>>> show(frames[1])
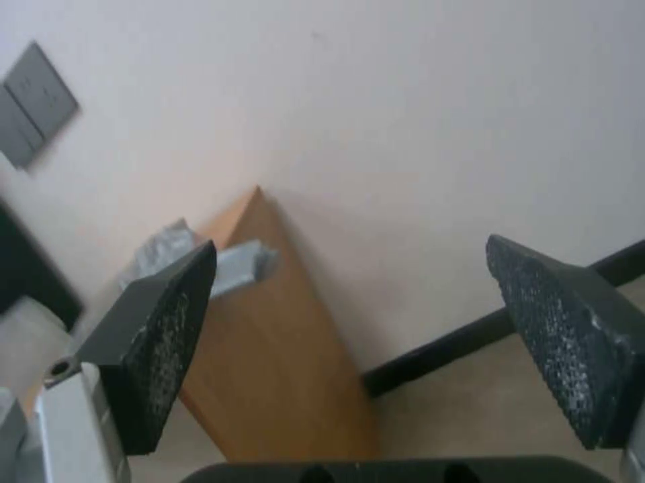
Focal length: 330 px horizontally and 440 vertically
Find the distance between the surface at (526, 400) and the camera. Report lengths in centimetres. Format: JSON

{"value_cm": 55.5}

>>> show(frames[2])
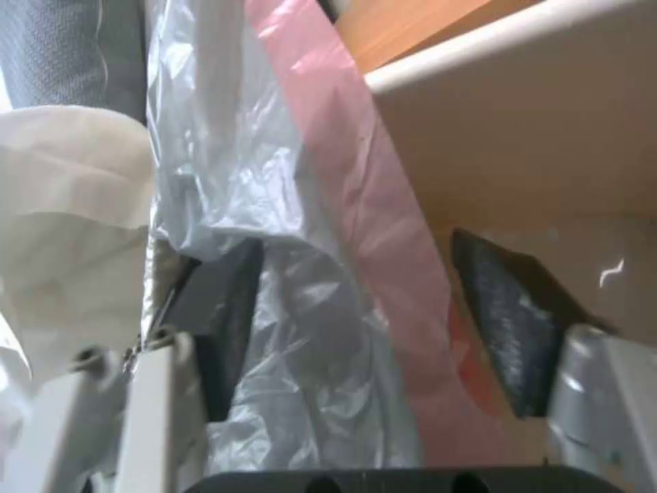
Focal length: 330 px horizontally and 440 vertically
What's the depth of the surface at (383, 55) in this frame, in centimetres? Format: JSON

{"value_cm": 28.0}

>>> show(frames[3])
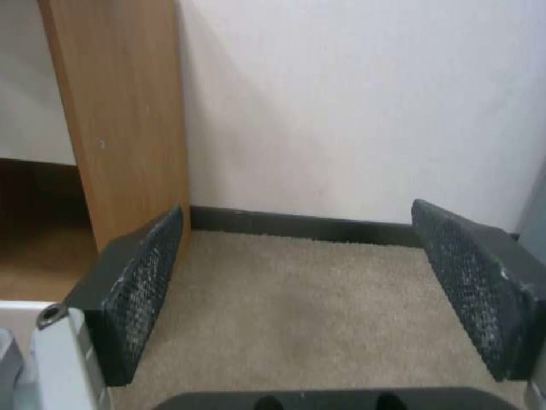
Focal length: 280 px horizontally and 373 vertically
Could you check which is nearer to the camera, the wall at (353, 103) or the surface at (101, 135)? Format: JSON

{"value": "surface at (101, 135)"}

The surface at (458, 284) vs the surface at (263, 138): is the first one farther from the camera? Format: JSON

{"value": false}

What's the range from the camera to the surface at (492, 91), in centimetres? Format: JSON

{"value_cm": 60.3}

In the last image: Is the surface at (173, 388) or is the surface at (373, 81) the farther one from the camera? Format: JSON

{"value": "surface at (373, 81)"}

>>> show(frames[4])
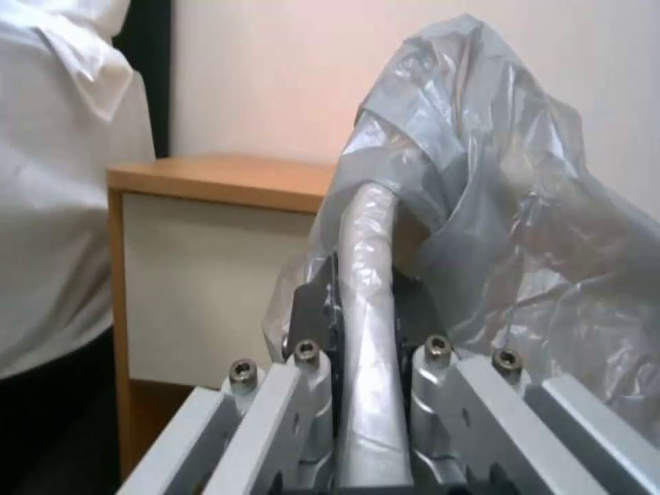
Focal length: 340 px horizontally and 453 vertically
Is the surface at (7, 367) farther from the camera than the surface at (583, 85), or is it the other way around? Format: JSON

{"value": "surface at (583, 85)"}

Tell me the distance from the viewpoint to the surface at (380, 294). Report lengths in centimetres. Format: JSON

{"value_cm": 11.8}

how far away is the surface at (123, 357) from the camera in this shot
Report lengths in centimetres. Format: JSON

{"value_cm": 33.8}

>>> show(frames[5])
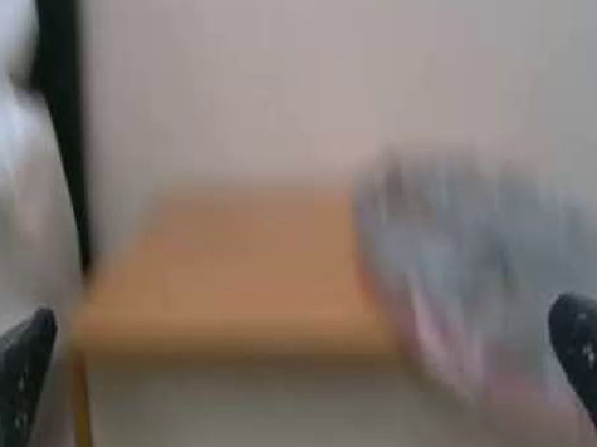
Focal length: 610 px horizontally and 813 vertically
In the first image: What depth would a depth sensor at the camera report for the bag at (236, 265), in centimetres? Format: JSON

{"value_cm": 34.4}

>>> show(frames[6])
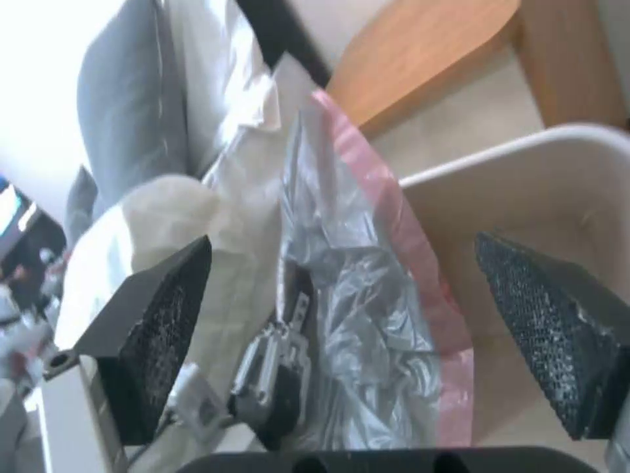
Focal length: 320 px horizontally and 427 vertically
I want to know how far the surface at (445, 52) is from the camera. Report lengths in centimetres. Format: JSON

{"value_cm": 33.1}

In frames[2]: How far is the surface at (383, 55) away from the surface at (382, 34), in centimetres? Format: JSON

{"value_cm": 4.7}

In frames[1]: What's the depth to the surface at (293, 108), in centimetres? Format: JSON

{"value_cm": 53.0}

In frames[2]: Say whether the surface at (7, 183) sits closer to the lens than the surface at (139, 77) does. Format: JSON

{"value": true}

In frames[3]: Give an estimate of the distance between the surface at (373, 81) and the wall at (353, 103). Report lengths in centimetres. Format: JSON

{"value_cm": 5.4}

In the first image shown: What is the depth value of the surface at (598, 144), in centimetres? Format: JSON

{"value_cm": 52.1}

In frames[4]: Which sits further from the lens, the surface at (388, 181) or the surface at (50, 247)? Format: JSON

{"value": "surface at (50, 247)"}

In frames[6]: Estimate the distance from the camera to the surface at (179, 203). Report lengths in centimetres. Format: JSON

{"value_cm": 44.2}

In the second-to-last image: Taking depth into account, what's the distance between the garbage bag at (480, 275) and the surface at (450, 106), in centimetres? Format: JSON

{"value_cm": 36.8}

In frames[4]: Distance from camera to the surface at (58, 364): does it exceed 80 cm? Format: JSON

{"value": false}

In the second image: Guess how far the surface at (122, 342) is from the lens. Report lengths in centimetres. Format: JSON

{"value_cm": 34.7}

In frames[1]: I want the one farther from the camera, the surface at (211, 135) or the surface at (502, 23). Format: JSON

{"value": "surface at (211, 135)"}

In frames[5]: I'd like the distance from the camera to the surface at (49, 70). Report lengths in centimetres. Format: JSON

{"value_cm": 64.7}

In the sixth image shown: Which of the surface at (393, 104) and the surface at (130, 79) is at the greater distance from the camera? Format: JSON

{"value": "surface at (130, 79)"}

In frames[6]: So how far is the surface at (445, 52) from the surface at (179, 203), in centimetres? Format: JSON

{"value_cm": 36.2}

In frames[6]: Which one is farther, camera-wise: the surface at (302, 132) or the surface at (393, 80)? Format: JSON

{"value": "surface at (393, 80)"}

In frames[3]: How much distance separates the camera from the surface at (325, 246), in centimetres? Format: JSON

{"value_cm": 73.6}

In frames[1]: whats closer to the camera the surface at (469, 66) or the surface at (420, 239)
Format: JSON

{"value": "surface at (469, 66)"}

